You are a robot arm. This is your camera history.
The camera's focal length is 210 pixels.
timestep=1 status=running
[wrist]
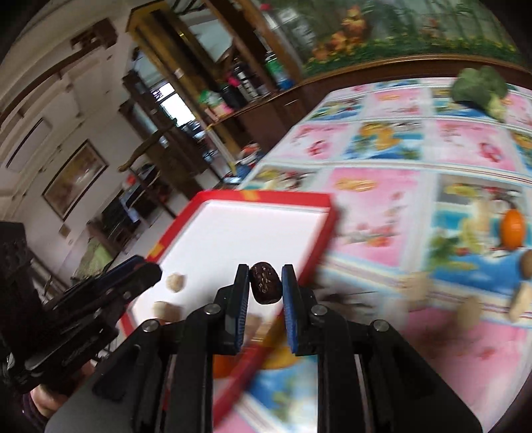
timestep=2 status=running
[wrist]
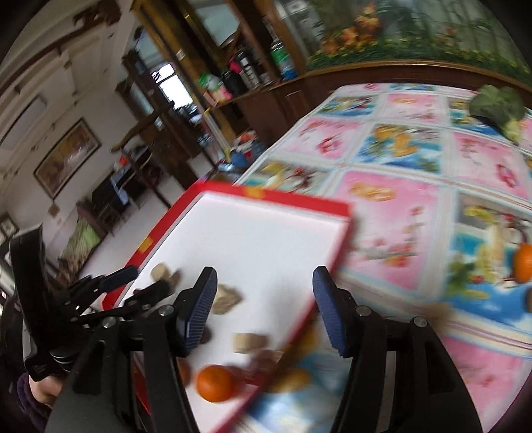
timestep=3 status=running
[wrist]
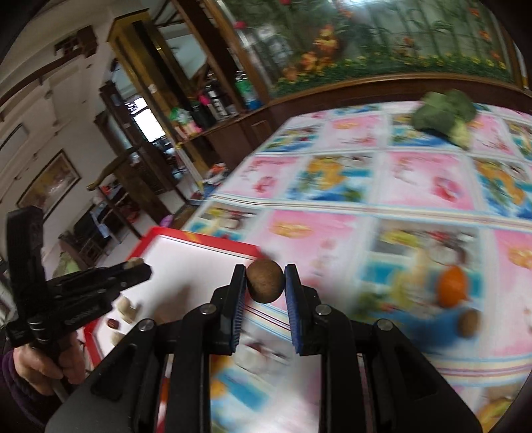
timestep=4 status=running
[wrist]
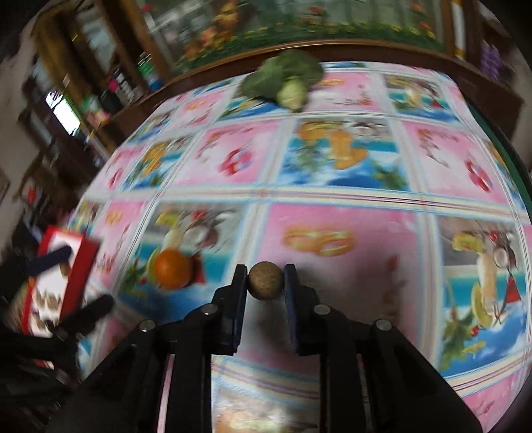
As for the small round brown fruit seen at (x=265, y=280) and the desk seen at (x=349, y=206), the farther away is the desk.
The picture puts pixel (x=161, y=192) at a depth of 9.5 in.
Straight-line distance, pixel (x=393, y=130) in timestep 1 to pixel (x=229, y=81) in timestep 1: 73.4 in.
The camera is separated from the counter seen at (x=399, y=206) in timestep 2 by 6.8 in.
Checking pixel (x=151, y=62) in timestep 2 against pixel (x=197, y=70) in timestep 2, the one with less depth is pixel (x=197, y=70) in timestep 2.
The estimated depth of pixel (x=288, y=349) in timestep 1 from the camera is 5.5 in.
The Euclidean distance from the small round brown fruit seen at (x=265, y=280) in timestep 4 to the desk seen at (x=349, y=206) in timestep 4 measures 3.6 in.
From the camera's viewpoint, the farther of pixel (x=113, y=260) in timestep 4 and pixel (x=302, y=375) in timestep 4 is pixel (x=113, y=260) in timestep 4.
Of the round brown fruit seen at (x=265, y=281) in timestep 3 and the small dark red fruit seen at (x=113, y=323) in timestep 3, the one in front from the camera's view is the round brown fruit.
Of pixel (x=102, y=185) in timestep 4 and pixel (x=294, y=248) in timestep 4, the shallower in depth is pixel (x=294, y=248) in timestep 4.
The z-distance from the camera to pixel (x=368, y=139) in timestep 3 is 12.6 in.
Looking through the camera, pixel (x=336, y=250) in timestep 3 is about 7.7 in away.
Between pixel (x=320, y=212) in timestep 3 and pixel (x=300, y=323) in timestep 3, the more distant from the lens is pixel (x=320, y=212) in timestep 3.
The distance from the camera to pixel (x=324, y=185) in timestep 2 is 9.7 in.
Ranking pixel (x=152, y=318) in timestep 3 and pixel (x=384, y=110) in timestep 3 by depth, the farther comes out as pixel (x=384, y=110) in timestep 3.
